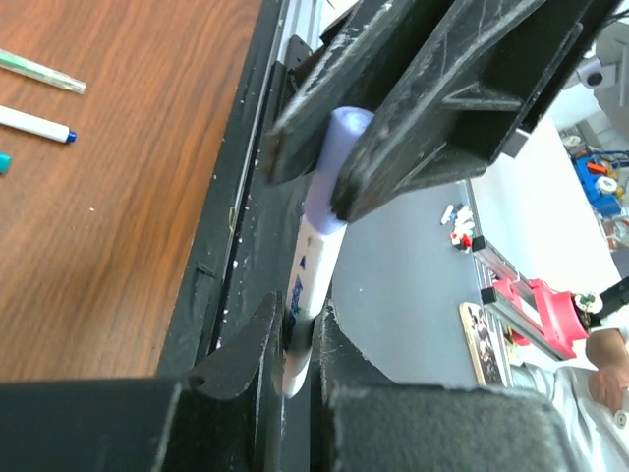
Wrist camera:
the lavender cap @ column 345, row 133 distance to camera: 8.0 cm
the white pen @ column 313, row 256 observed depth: 11.4 cm
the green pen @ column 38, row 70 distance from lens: 23.8 cm
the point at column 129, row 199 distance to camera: 26.2 cm
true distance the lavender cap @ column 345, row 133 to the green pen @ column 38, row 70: 25.6 cm
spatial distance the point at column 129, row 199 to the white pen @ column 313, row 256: 19.9 cm
